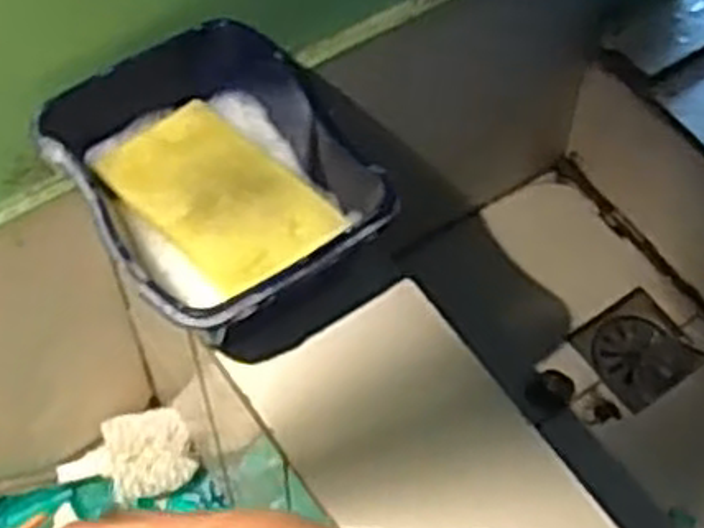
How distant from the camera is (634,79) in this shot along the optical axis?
106.8 centimetres

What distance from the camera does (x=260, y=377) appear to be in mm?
687

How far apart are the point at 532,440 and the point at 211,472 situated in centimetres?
44.1

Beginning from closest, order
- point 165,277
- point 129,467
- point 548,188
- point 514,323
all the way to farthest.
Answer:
1. point 165,277
2. point 129,467
3. point 514,323
4. point 548,188

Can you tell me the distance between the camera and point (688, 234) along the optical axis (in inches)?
44.94

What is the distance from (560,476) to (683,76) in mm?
535

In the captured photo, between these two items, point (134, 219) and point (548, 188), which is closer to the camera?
point (134, 219)

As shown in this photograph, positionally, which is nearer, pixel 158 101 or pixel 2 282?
pixel 158 101

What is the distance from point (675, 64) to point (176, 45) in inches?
20.95

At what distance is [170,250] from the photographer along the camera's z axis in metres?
0.697

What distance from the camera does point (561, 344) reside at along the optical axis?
3.678ft

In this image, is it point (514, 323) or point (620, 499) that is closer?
point (620, 499)

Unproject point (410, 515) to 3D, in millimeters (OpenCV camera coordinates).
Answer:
(35, 151, 654)

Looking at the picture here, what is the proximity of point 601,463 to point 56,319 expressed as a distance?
0.538 meters

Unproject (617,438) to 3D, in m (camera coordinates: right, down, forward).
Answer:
(0.263, 0.173, 1.067)

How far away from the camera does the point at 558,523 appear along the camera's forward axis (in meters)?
0.636

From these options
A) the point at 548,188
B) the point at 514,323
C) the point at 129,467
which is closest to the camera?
the point at 129,467

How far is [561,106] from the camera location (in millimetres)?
1158

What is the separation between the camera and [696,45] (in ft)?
3.449

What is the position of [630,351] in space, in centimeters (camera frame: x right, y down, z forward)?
(29.2, 9.1, 112.5)

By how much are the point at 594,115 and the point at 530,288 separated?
216 mm

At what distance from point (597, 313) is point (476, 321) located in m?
0.145

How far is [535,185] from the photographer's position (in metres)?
1.231
